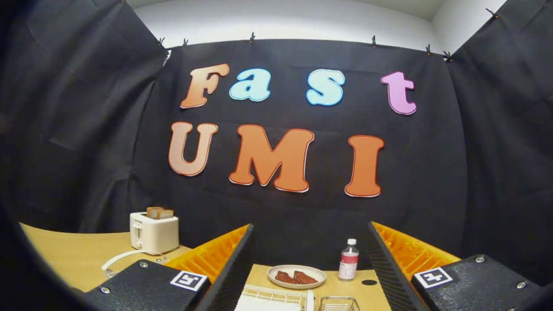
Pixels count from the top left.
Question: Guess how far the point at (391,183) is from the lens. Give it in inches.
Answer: 31.7 in

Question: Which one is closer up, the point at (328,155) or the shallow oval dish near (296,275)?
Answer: the shallow oval dish near (296,275)

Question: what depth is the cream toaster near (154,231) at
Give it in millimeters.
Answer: 608 mm

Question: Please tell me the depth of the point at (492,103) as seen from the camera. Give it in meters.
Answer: 0.613 m

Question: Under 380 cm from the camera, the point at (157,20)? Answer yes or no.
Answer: yes

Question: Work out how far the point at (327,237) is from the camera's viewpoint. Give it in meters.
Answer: 0.791 m

